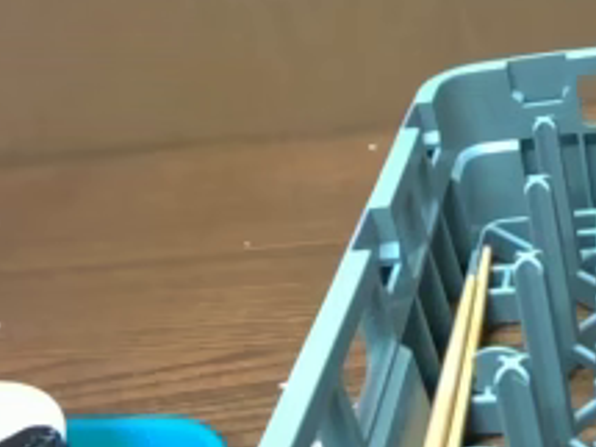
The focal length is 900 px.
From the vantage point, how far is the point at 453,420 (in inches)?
12.87

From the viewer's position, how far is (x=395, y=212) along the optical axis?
0.327 metres

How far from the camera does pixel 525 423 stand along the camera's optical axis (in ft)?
0.888

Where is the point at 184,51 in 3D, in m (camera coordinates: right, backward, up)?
(-0.079, -0.684, 0.127)

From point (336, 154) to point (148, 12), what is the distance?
172mm

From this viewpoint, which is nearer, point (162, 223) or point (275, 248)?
point (275, 248)

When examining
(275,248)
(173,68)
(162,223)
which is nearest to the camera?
(275,248)

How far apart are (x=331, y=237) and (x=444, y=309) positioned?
17.1cm

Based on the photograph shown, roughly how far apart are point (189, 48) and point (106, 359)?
269mm

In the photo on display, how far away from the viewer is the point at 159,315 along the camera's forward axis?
1.712 ft

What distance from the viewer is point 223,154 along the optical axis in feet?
2.302

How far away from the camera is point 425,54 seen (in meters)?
0.621

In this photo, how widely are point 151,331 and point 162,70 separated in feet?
0.838

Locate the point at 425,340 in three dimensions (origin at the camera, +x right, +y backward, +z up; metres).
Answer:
(0.050, -0.353, -0.045)

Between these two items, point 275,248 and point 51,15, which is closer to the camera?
point 275,248

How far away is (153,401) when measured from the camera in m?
0.453

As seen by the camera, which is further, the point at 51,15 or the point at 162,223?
the point at 51,15

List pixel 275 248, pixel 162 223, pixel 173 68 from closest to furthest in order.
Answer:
pixel 275 248, pixel 162 223, pixel 173 68

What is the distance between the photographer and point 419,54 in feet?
2.043

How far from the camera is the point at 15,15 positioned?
71.7cm

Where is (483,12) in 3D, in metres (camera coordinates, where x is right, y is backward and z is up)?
(0.125, -0.591, 0.142)

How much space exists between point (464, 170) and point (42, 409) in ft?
0.655

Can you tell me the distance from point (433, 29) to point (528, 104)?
204mm
